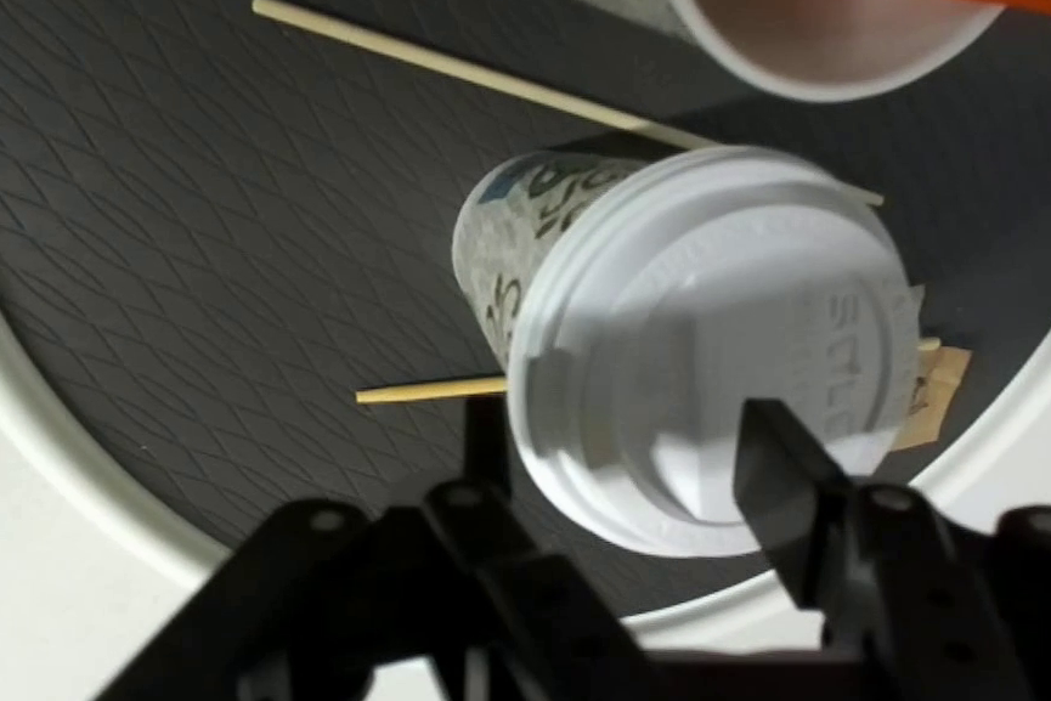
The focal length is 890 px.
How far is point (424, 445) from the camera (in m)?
0.310
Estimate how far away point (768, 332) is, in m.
0.174
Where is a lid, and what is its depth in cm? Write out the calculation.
Pixel: (716, 299)
Opposite edges: (531, 474), (885, 231)
Apparent span = √((885 - 531)² + (474 - 231)²) = 429 px
Physical span ≈ 8.5 cm
Distance from the camera = focal length × physical span / apparent span = 890 × 8.5 / 429 = 17.6 cm
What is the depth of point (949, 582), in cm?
9.9
